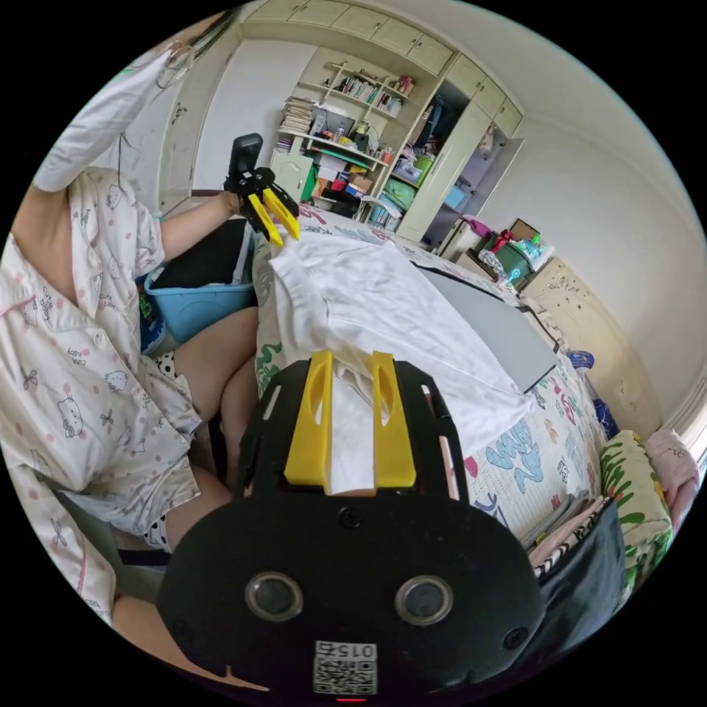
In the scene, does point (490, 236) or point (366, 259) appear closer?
point (366, 259)

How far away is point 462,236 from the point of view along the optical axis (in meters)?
2.370

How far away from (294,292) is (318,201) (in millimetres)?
3353

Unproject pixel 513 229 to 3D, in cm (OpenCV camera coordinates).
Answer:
(238.9, -193.2, 216.0)

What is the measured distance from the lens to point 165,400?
0.411 m

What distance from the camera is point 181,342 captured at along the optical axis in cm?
83.9

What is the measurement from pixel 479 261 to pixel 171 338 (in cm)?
304.4

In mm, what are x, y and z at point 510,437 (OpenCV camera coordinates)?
(356, 169, 371)

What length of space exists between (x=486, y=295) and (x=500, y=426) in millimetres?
993

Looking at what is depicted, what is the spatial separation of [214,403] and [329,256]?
20.87 inches

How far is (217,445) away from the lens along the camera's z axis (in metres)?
0.585

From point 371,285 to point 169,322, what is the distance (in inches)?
35.12

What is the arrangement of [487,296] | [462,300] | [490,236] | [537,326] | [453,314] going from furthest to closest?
1. [490,236]
2. [537,326]
3. [487,296]
4. [462,300]
5. [453,314]

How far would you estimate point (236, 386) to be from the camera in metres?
0.555

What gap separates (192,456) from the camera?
50.3cm

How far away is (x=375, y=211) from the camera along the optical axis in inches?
105.80

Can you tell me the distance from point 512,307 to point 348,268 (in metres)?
1.574

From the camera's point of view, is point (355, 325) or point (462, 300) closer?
point (355, 325)

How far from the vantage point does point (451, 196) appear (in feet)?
8.598

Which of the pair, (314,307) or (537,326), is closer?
(314,307)

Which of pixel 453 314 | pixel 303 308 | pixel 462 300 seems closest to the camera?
pixel 303 308

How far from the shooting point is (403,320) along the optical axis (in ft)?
1.377

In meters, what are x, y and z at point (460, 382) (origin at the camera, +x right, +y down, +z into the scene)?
(0.207, 0.040, 0.364)
